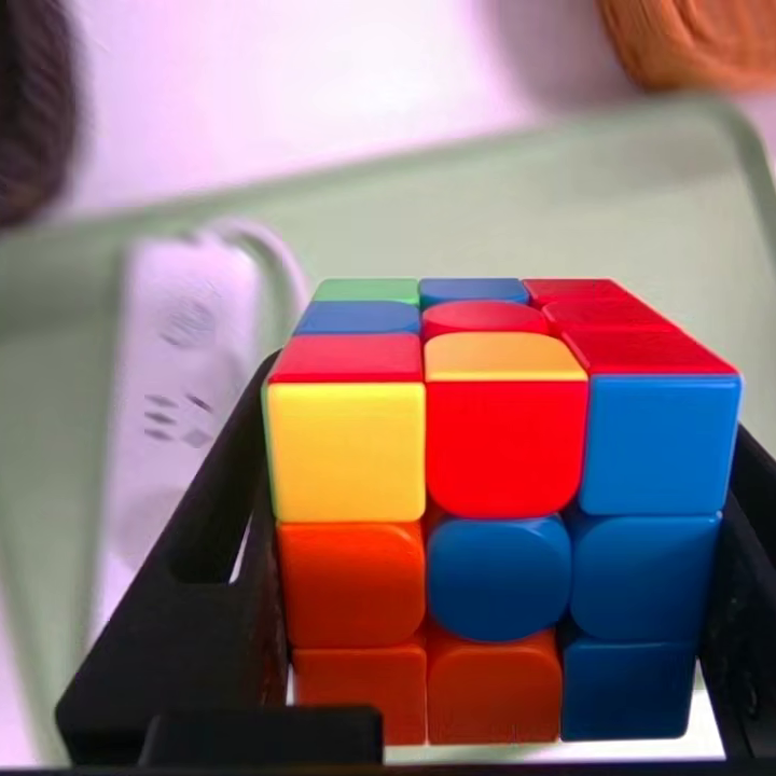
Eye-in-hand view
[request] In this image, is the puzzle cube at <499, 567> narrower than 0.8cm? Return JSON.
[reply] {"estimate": false}
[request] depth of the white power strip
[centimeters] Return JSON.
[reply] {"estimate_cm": 27.5}
